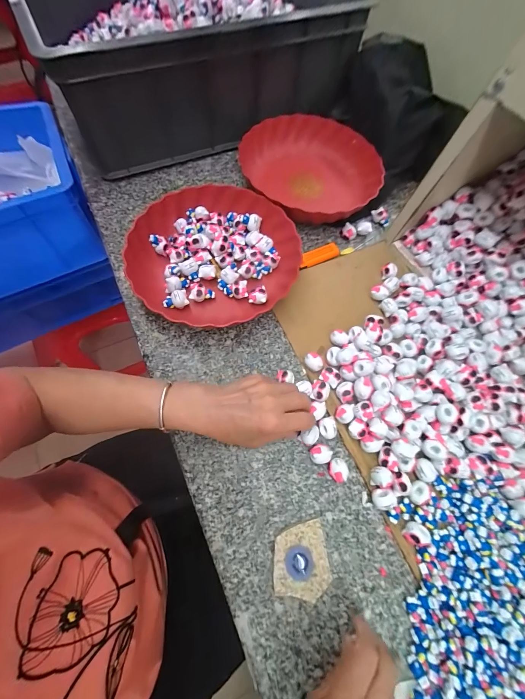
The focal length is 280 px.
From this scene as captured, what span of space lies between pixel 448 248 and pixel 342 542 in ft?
1.457

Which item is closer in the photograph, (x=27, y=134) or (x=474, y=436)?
(x=474, y=436)

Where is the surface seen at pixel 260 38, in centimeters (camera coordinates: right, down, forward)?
(-0.4, -45.1, 39.9)

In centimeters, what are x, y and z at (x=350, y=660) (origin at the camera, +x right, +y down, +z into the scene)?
(7.4, 26.2, 23.1)

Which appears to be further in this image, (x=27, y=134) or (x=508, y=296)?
(x=27, y=134)

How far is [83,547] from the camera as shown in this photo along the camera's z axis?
0.706ft

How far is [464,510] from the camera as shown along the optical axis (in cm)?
31.2

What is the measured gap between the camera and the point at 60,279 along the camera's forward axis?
532 millimetres

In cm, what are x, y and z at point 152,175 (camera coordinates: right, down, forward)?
(-20.2, -32.0, 50.6)

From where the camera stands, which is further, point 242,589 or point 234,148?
point 234,148

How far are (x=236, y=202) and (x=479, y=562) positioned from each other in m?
0.554

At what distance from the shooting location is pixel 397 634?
0.948ft

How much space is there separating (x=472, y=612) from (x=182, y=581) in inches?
16.29

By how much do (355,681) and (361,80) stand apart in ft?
2.620

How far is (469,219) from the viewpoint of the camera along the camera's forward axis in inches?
16.06

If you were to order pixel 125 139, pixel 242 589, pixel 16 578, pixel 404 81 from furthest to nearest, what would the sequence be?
1. pixel 125 139
2. pixel 404 81
3. pixel 242 589
4. pixel 16 578

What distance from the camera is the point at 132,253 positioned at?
0.397 meters

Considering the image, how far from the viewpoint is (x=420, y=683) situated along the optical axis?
0.269 m

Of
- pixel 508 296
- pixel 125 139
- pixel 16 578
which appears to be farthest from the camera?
pixel 125 139

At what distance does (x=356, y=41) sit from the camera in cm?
45.6

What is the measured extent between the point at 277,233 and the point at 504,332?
35.8 cm

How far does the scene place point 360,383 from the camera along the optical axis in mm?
343

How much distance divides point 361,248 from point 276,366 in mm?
261
